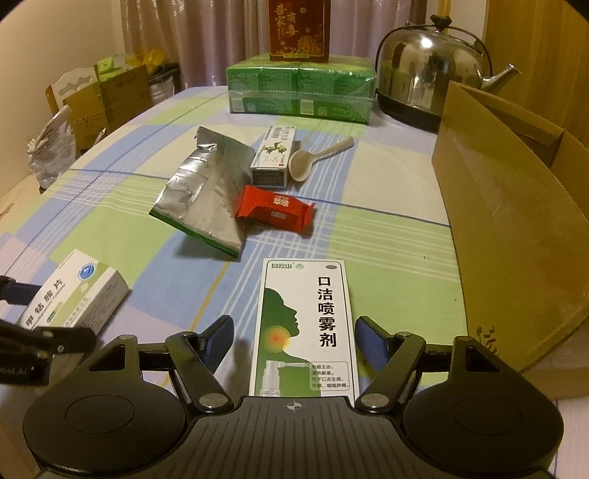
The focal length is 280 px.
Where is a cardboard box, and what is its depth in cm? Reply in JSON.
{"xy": [507, 228], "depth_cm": 13.7}
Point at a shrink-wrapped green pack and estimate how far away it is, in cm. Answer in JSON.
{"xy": [300, 90], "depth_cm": 41.2}
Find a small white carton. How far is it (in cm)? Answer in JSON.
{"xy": [274, 157], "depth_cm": 29.5}
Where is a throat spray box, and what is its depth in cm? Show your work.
Position in the image: (305, 327)
Endpoints: (255, 324), (353, 332)
Size in the image = sqrt((353 - 255)^2 + (332 - 324)^2) = 98 px
Physical size: about 4.9 cm
Distance from the camera = focal length * physical size / size in the image = 280 * 4.9 / 98 = 14.0 cm
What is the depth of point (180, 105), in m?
0.54
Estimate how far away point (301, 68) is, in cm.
38.9
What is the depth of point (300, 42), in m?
0.39
